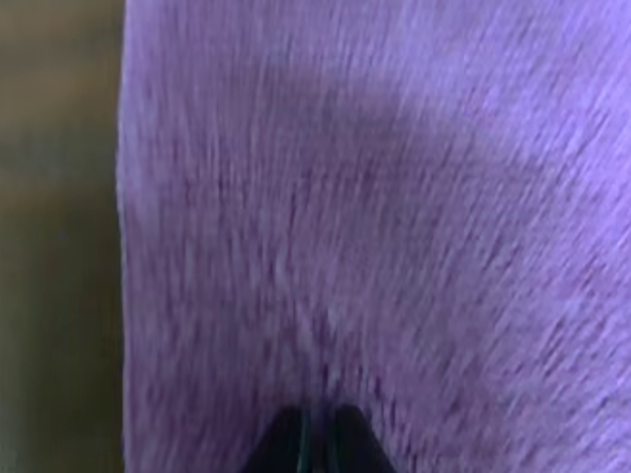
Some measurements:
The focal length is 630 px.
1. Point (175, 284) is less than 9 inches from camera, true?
Yes.
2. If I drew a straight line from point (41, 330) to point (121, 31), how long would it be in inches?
2.1 inches.
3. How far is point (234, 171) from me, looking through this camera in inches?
4.1 inches.
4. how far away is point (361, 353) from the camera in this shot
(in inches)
4.0 inches.
